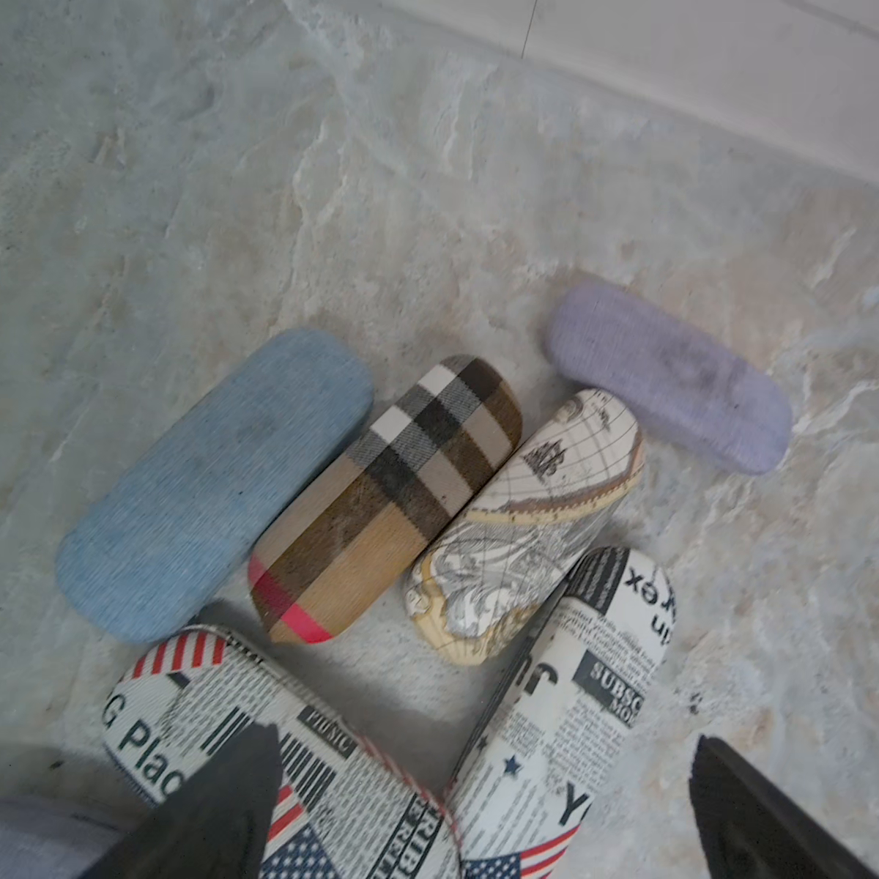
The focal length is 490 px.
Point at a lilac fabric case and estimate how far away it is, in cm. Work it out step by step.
Pixel: (620, 346)
Edge pixels: (553, 318), (788, 440)
Size in the image = √((788 - 553)² + (440 - 318)²) = 265 px
True size ≈ 15.7 cm
Depth = focal length × true size / size in the image = 490 × 15.7 / 265 = 29.0 cm
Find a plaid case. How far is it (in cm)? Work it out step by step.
Pixel: (351, 532)
Edge pixels: (263, 621), (503, 381)
Size in the image = √((503 - 263)² + (621 - 381)²) = 339 px
True size ≈ 15.4 cm
Depth = focal length × true size / size in the image = 490 × 15.4 / 339 = 22.3 cm
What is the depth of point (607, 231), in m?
0.34
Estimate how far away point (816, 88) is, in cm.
36.5
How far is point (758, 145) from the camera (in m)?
0.40
